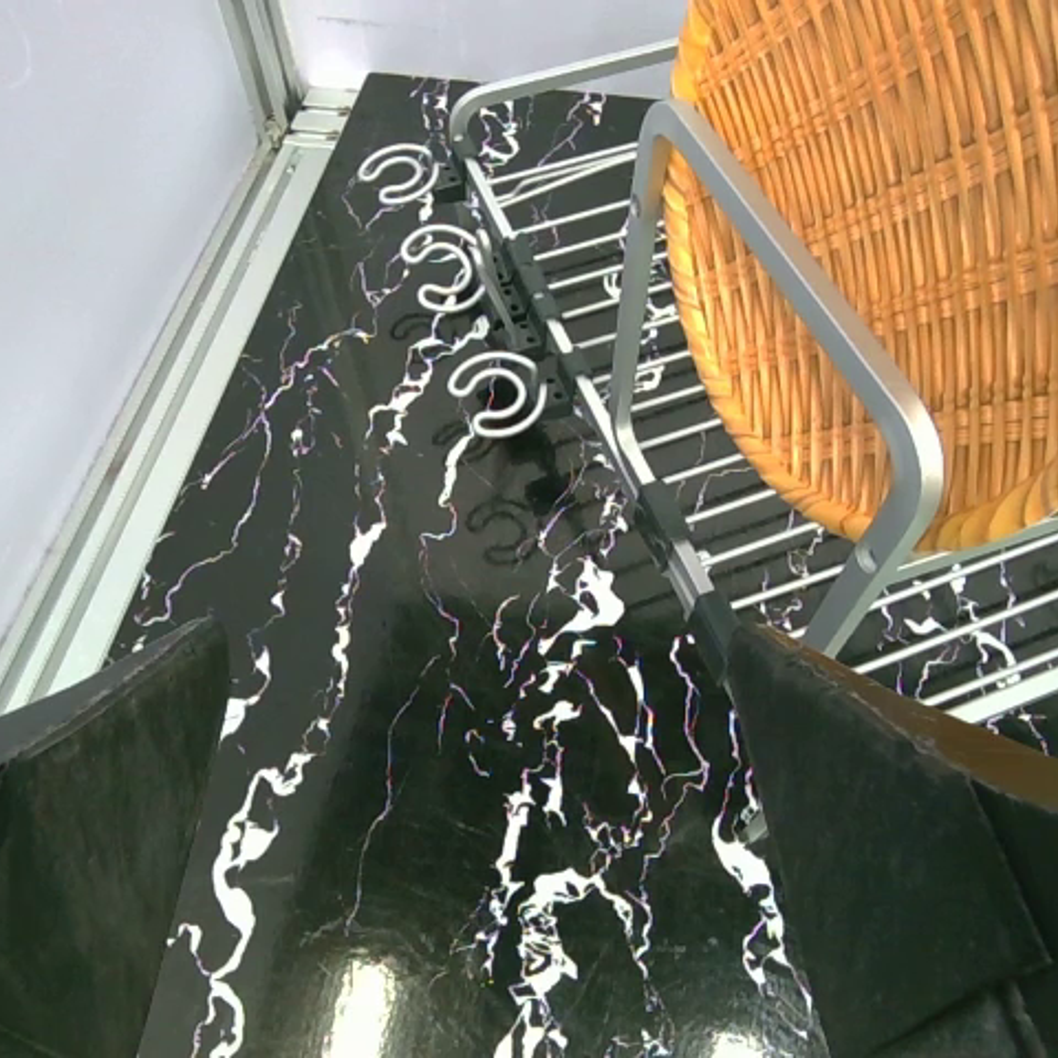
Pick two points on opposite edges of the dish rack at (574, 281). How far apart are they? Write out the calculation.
Physical size ≈ 44.0 cm
Edges: (449, 123), (1054, 693)
Apparent size = √((1054 − 449)² + (693 − 123)²) = 831 px
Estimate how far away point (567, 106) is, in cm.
63.2
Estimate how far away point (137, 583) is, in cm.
45.1
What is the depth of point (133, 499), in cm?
49.4
